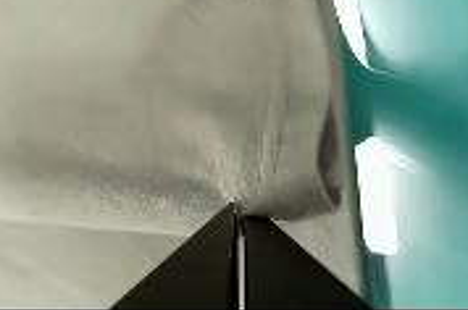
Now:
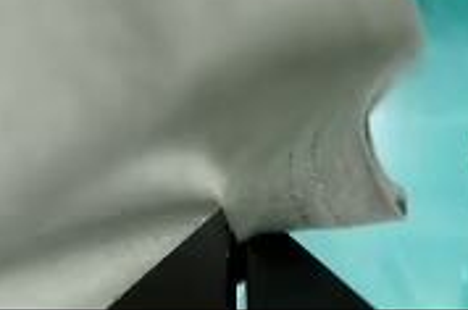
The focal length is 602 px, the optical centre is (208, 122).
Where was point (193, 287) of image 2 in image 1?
on the gripper
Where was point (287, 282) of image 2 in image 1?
on the gripper
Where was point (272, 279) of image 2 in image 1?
on the gripper
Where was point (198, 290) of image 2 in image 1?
on the gripper
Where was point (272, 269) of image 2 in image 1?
on the gripper
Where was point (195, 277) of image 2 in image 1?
on the gripper
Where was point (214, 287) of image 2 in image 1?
on the gripper
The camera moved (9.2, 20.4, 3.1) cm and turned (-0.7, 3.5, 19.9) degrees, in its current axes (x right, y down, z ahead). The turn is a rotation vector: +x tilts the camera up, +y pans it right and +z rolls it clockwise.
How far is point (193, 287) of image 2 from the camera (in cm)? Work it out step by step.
Match in image 1: it moves with the camera, so can't triangulate
Depth by eye ≈ 13.5 cm
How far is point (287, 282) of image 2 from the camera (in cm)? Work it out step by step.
Match in image 1: it moves with the camera, so can't triangulate
Depth by eye ≈ 13.6 cm
